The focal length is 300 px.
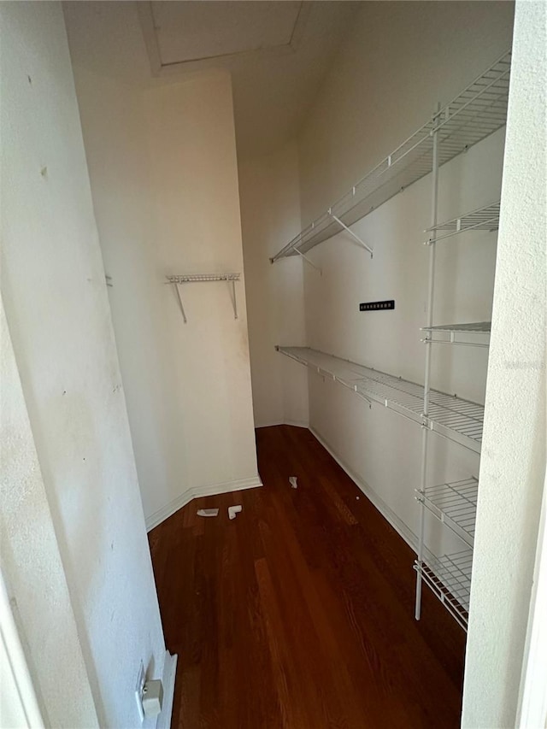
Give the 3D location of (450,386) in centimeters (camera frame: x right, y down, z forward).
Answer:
(79, 10, 133)

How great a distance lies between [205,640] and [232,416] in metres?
1.30

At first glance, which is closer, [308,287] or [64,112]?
[64,112]

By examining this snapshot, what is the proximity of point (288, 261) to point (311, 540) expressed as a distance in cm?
262

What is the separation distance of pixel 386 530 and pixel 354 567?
0.37 meters

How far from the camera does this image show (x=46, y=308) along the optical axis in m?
0.62

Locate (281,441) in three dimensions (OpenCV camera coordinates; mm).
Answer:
(88, 834, 3236)

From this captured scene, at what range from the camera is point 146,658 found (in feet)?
3.21

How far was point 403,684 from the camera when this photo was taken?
1118mm

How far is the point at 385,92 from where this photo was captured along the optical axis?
1.56 m

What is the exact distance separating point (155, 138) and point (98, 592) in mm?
2296

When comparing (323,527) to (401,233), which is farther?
(323,527)

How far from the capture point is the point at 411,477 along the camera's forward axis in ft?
5.56

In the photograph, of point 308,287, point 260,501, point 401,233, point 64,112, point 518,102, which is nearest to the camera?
point 518,102

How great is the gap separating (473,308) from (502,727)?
3.84ft

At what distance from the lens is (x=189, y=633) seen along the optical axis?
1.35 metres

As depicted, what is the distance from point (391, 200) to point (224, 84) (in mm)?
1357

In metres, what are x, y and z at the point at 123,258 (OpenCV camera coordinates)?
(-0.90, -0.64, 1.79)

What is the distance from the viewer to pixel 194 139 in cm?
194

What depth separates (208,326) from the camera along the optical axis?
2172 millimetres

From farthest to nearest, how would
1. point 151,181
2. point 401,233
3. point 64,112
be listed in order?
point 151,181 > point 401,233 > point 64,112

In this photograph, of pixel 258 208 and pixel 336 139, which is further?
pixel 258 208

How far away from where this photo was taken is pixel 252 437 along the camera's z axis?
7.95 feet
